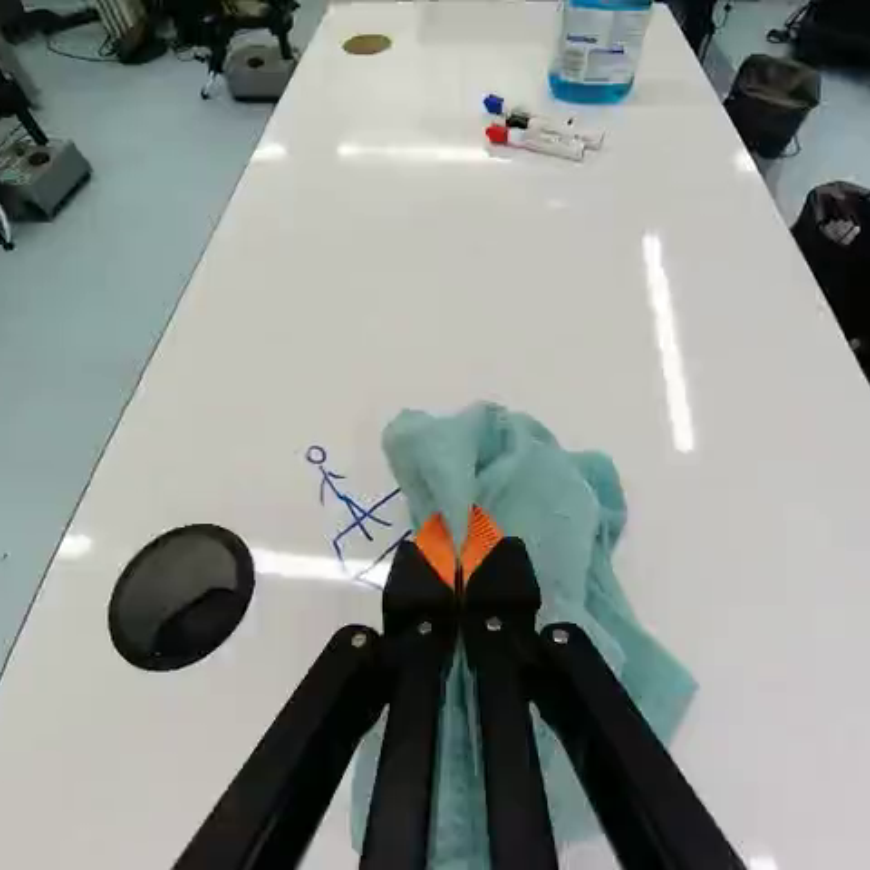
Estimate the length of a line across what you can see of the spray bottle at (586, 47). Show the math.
Real size ~ 10.4 cm
Edges: (556, 41), (638, 57)
Apparent size = sqrt((638 - 556)**2 + (57 - 41)**2) = 84 px
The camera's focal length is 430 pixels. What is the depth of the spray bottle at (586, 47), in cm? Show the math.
Distance from the camera = focal length * real size / apparent size = 430 * 10.4 / 84 = 53.2 cm
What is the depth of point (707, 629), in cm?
26.1
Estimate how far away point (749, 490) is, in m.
0.30
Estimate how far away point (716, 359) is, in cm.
36.2
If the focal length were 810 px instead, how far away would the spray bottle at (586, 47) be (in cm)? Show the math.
Distance from the camera = focal length * real size / apparent size = 810 * 10.4 / 84 = 100.3 cm
